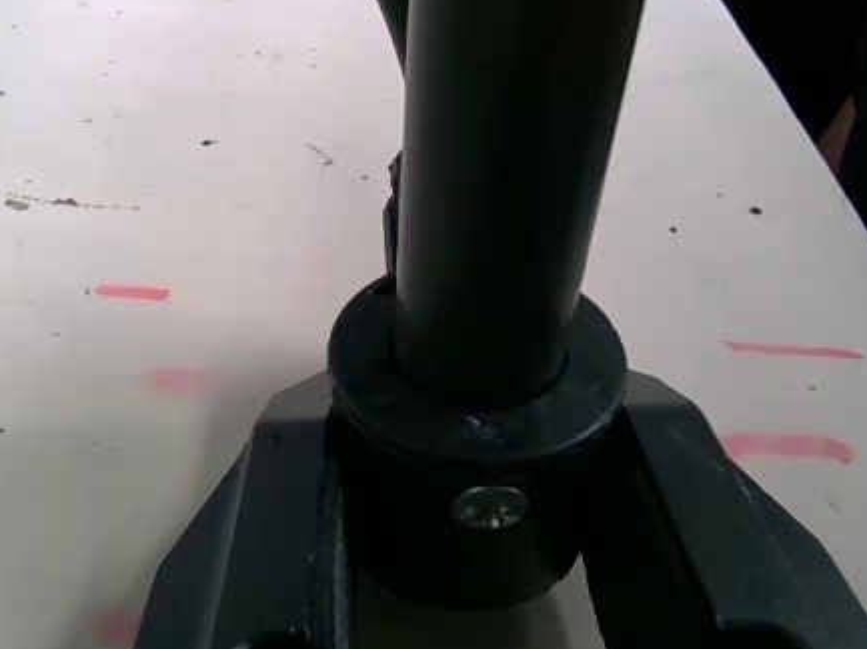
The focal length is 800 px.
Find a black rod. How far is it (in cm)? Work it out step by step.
Location: (521, 125)
Edges: (407, 109), (615, 121)
Size in the image = √((615 - 407)² + (121 - 109)²) = 208 px
Real size ≈ 1.6 cm
Depth = focal length × real size / size in the image = 800 × 1.6 / 208 = 6.2 cm
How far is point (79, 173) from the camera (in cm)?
13.9
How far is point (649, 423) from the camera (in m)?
0.072
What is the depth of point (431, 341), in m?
0.068
